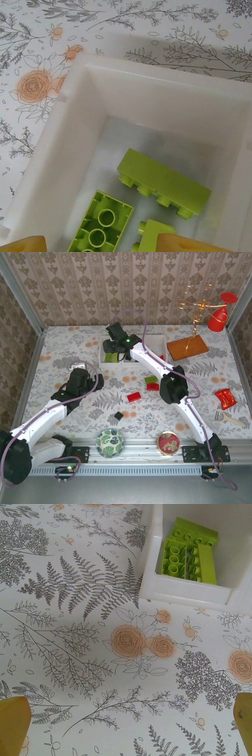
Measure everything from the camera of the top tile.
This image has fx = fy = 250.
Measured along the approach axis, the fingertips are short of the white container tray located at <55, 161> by 73 mm.
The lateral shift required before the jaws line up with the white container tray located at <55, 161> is 28 mm to the left.
